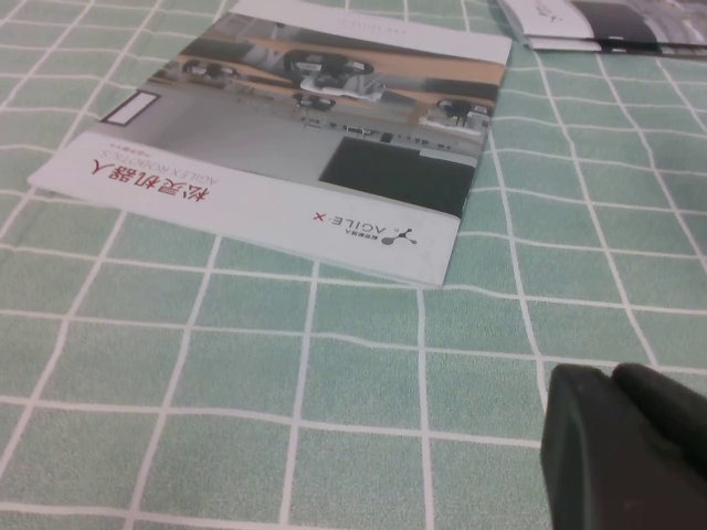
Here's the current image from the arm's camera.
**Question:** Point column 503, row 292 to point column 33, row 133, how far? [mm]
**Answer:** 246 millimetres.

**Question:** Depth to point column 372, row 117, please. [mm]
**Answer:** 379 millimetres.

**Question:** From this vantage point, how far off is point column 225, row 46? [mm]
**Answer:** 433 millimetres.

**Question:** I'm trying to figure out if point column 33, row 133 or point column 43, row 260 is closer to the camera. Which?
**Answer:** Point column 43, row 260.

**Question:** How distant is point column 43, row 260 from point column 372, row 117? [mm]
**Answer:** 192 millimetres.

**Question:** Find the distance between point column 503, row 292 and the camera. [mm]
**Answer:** 281 millimetres.

